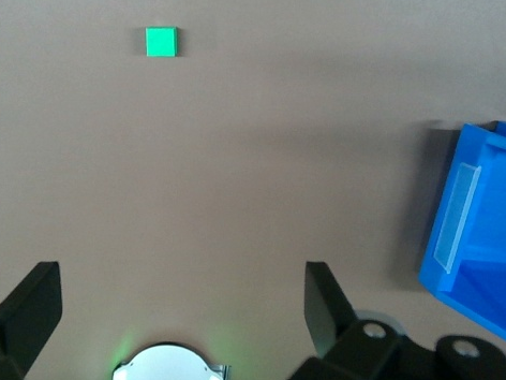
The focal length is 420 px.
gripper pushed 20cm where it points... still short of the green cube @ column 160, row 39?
yes
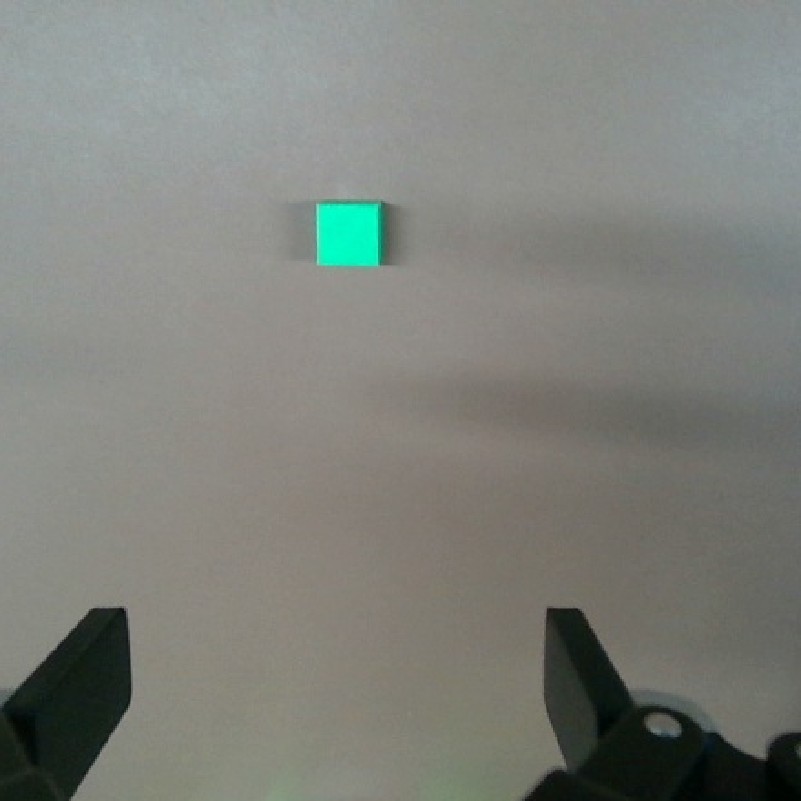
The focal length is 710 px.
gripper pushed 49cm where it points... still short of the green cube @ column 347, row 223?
no
